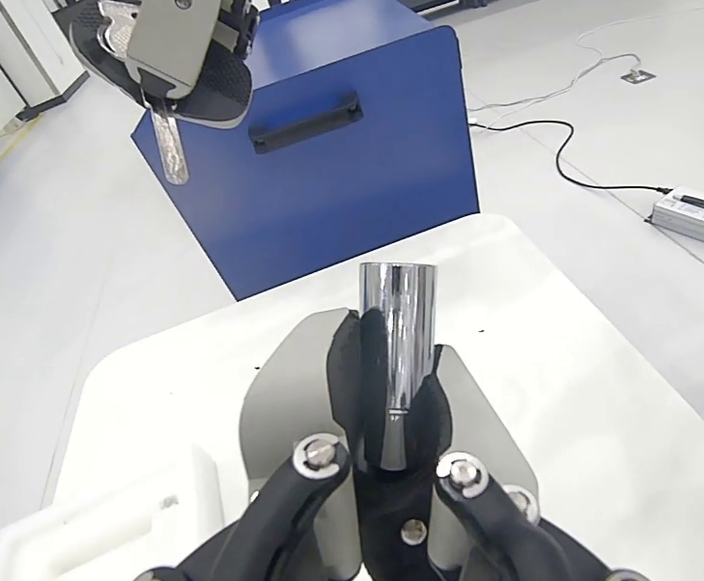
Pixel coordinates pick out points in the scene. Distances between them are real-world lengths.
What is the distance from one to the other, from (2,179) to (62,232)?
1.901 m

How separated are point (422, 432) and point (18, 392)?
6.794ft

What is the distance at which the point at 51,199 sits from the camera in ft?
10.874

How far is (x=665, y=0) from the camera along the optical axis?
9.593 ft

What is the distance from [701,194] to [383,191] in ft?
4.077

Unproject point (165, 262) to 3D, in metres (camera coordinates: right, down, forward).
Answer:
(-0.816, -0.120, 2.141)

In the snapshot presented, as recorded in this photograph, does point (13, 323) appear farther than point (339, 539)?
Yes

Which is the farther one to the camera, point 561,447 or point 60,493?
point 60,493

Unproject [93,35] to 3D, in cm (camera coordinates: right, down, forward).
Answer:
(-8.4, -8.3, 16.6)

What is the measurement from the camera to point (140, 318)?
1.868 meters

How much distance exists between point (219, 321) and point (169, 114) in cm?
49.2

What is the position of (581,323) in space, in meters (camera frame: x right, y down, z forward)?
(0.228, 0.031, 0.439)

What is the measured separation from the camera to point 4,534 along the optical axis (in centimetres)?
41.0

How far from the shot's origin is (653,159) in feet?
5.520

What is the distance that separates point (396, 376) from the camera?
0.108m

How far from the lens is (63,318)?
6.676 feet

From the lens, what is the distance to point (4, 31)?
5.137 meters

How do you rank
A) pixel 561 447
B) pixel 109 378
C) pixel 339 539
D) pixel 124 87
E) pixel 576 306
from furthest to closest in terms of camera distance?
pixel 109 378 → pixel 576 306 → pixel 561 447 → pixel 124 87 → pixel 339 539

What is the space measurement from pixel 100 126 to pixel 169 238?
2.766m

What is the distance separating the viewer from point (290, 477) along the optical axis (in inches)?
3.15

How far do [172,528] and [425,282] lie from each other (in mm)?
360

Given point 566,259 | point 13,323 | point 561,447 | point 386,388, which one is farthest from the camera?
point 13,323
